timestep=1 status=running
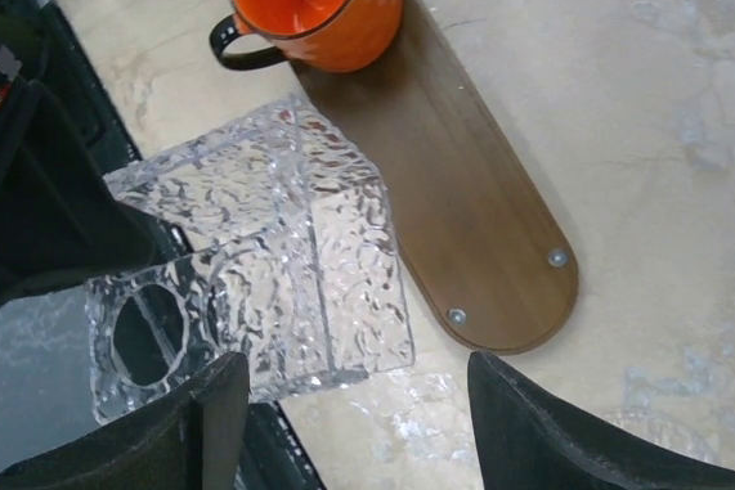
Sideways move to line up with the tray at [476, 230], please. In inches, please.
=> Roughly 3.1 inches to the right for the tray at [476, 230].
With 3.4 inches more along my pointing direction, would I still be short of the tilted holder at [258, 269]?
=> no
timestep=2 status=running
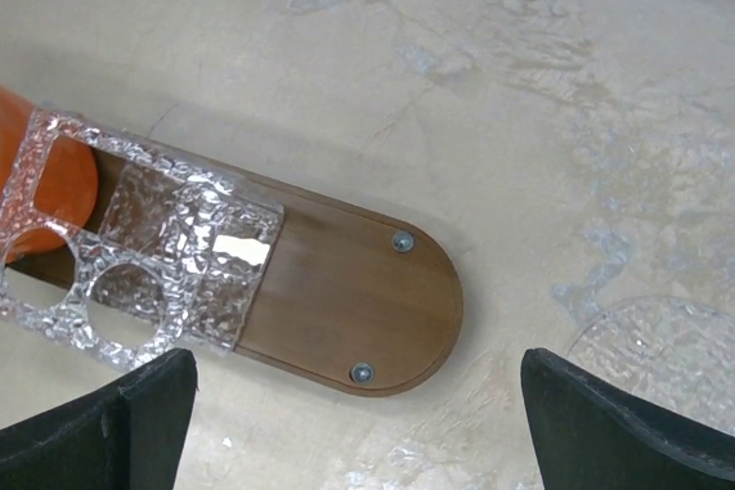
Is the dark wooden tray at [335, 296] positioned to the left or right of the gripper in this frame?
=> Confirmed: left.
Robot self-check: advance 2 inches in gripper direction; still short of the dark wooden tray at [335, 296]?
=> yes
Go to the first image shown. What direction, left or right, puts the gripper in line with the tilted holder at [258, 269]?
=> Pretty sure it's left.
